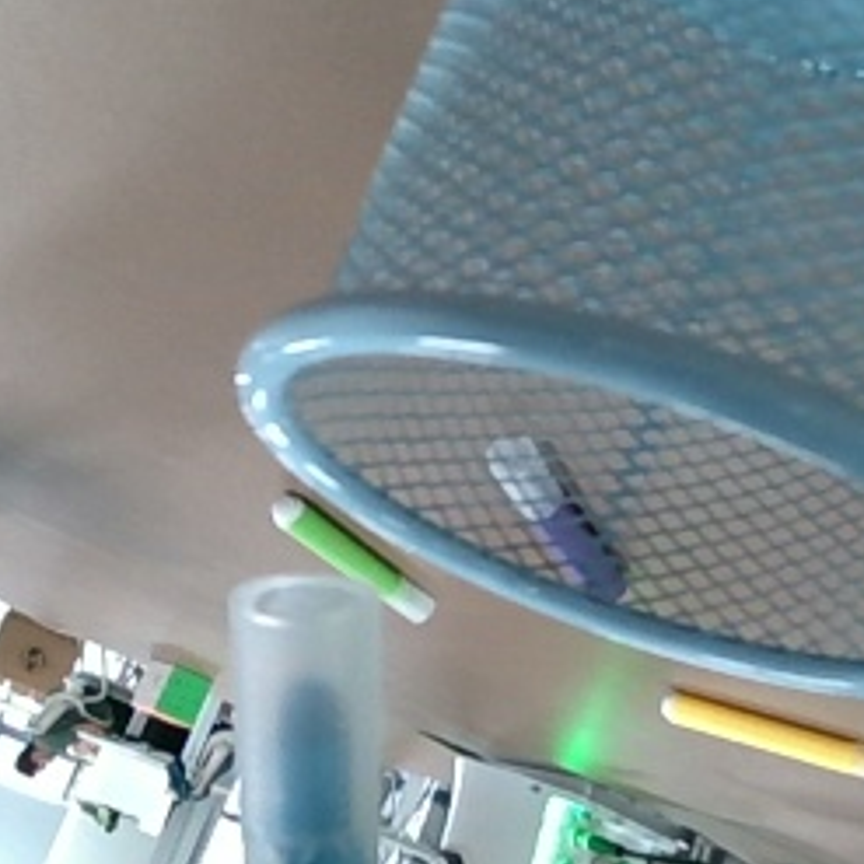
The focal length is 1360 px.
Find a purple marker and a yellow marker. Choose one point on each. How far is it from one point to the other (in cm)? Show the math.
Purple marker: pixel (526, 463), depth ≈ 17.9 cm
Yellow marker: pixel (697, 715), depth ≈ 67.3 cm
Offset in the image plane ≈ 16.0 cm
Depth offset = 67.3 − 17.9 = 49.4 cm
Distance = √(offset in the image plane² + depth offset²) = √(16.0² + 49.4²) = 51.9 cm
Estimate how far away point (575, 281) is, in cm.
10.6
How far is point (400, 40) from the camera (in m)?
0.243
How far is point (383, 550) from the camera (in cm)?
64.0
